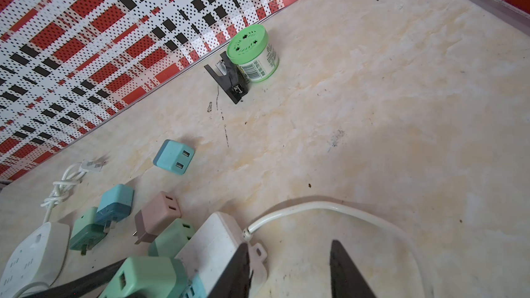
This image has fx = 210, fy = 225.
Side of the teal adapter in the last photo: left.
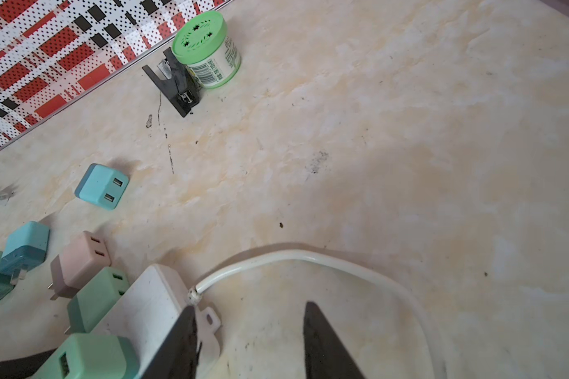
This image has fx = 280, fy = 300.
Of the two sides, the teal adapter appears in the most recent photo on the left.
